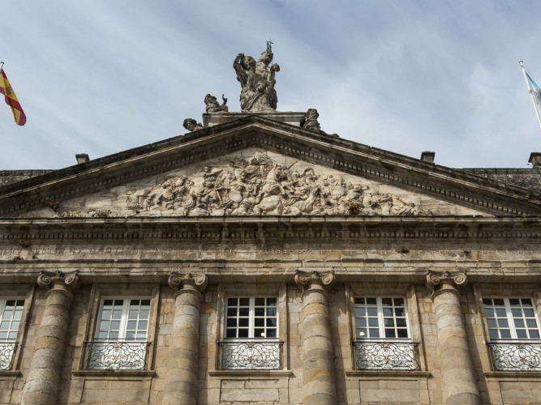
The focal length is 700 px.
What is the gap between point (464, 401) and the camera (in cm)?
1301

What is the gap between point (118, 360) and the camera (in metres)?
14.1

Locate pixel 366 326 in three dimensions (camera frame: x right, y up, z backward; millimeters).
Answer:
(1988, -2570, -14637)

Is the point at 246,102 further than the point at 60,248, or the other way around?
the point at 246,102

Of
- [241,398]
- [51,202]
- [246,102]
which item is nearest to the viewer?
[241,398]

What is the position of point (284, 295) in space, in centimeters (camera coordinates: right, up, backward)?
(29, -197, -1491)

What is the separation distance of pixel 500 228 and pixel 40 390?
10.1 metres

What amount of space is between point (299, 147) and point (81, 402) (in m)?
7.63

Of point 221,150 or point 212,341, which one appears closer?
point 212,341

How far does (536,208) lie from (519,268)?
1566 millimetres

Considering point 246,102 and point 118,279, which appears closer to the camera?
point 118,279

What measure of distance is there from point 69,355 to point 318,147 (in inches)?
288

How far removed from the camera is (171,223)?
15.3m

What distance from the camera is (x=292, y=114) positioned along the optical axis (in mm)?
18887

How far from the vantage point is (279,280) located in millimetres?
14998

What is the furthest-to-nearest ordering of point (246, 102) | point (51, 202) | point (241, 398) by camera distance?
1. point (246, 102)
2. point (51, 202)
3. point (241, 398)

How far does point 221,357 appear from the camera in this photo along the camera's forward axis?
14126 mm

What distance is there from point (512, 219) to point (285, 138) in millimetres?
5517

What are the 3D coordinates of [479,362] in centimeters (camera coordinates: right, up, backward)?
(412, -316, -1392)

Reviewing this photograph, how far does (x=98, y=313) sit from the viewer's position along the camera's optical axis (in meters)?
14.9

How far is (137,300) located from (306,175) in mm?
4860

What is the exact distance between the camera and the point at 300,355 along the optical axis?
46.2 feet

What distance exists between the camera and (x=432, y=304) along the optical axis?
14739 millimetres
